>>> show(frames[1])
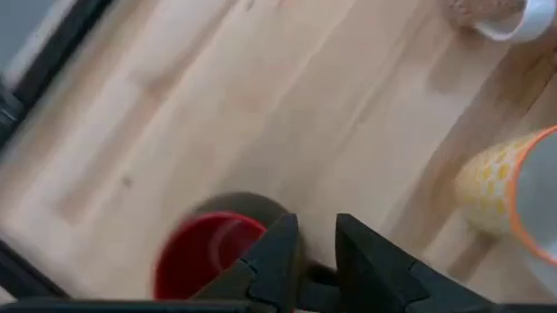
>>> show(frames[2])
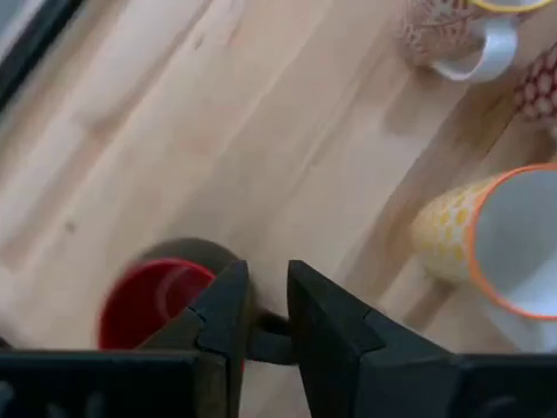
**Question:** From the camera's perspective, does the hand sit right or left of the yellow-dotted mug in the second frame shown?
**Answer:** left

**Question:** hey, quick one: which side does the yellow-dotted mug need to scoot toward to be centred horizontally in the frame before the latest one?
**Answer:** left

